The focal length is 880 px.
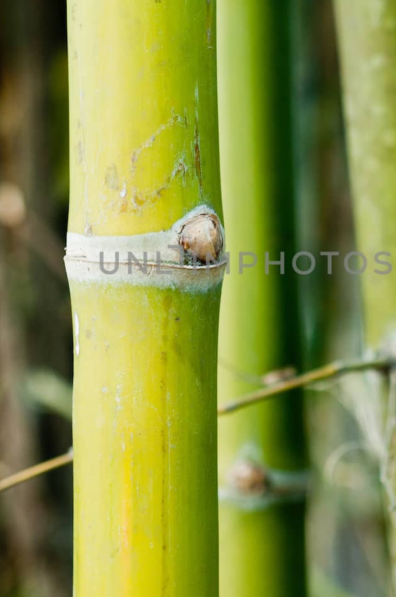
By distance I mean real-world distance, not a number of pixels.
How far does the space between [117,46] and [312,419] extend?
92cm

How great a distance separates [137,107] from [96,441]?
3.7 inches

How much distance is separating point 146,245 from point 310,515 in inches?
36.7

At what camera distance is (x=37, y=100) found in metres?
0.93

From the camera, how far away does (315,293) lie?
1024mm

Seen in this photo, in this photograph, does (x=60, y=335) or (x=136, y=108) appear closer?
(x=136, y=108)

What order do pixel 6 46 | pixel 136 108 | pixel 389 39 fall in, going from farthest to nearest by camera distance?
pixel 6 46 → pixel 389 39 → pixel 136 108

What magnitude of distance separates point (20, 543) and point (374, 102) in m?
0.67

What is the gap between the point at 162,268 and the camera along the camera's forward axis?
0.24 meters

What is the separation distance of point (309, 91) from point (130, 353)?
0.85 m

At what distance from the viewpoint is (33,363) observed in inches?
36.0

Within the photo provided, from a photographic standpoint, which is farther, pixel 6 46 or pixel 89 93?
pixel 6 46

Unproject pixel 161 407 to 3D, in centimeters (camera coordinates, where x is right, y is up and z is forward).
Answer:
(-1, -3, 25)

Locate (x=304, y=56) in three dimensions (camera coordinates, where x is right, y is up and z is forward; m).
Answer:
(0.13, 0.29, 1.02)

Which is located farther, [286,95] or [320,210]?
[320,210]

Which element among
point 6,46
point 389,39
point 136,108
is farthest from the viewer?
point 6,46

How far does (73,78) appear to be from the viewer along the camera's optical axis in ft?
0.81

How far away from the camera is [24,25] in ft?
3.03

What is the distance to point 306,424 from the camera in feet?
1.46

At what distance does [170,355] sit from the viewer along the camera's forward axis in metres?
0.25

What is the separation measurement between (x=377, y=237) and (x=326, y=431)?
0.77 meters

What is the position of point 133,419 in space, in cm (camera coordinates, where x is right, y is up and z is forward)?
(-2, -3, 25)

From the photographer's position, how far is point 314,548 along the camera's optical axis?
1.12m
